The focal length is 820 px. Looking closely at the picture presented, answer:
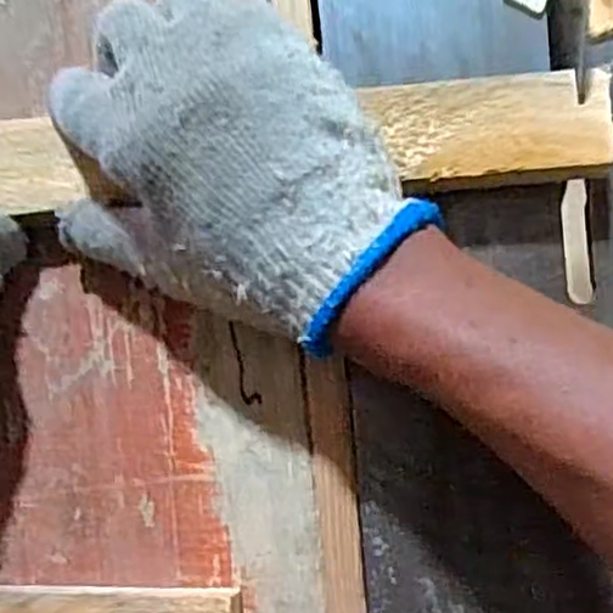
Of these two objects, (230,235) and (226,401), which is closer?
(230,235)

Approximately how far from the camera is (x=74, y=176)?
0.355m

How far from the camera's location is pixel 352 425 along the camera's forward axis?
0.338 m

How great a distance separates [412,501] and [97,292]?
0.521 feet

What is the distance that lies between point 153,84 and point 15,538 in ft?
0.624

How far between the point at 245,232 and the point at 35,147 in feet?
0.387

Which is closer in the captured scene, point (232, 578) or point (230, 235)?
point (230, 235)

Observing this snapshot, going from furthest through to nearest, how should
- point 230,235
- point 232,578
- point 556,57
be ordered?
point 556,57, point 232,578, point 230,235

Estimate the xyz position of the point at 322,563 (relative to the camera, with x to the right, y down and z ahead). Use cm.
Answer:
(0.6, 10.7, 32.8)

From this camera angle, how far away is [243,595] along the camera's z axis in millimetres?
330

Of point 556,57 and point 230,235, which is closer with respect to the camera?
point 230,235

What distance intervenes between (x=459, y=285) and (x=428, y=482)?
9.9cm

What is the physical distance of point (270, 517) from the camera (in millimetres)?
334

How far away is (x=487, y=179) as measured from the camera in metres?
0.337

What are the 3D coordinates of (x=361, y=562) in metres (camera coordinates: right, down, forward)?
(0.023, 0.107, 0.329)

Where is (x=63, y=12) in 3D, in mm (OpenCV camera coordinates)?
(-99, -118, 386)

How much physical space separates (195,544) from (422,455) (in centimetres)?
10.3

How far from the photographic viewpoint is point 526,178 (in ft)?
1.113

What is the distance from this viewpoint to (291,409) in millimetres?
341

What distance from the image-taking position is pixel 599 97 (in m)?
0.336

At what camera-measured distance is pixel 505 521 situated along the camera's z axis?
1.081 ft

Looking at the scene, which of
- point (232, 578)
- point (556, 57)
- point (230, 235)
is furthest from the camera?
point (556, 57)

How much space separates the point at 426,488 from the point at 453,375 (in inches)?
3.63
